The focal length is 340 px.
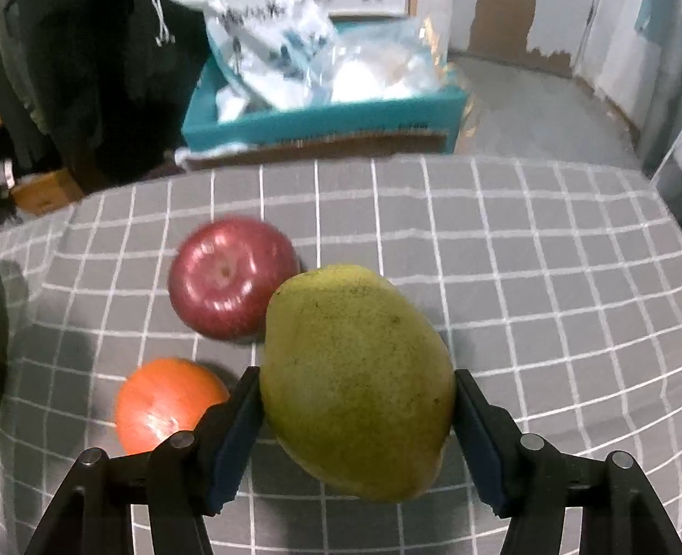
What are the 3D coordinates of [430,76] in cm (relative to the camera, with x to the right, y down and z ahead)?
(10.3, -23.9, 33.8)

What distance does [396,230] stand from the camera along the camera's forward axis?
0.734 ft

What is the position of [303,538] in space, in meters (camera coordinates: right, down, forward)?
(-0.022, 0.138, 0.138)

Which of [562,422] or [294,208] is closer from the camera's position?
[562,422]

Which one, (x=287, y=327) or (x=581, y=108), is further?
(x=581, y=108)

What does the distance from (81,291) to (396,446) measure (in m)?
0.262

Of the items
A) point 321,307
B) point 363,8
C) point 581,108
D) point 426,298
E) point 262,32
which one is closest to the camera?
point 321,307

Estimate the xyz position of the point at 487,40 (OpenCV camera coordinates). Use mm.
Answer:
(633, -1065, 1112)

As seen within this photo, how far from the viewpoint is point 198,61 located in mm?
418

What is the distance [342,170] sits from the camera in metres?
0.232

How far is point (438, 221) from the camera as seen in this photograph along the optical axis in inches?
8.86

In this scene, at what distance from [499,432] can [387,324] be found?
0.142 ft

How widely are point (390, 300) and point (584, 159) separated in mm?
1134

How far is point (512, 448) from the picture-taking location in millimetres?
68

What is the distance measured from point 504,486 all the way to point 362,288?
66mm

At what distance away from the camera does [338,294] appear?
9.5cm

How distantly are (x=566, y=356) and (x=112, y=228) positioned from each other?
359 millimetres

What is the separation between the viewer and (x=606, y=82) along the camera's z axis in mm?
969

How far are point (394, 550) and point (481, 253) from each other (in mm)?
194

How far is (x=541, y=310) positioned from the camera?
0.196m

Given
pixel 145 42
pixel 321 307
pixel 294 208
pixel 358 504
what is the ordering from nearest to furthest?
pixel 321 307, pixel 358 504, pixel 294 208, pixel 145 42

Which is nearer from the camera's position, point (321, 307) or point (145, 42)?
point (321, 307)

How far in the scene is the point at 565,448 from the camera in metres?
0.147
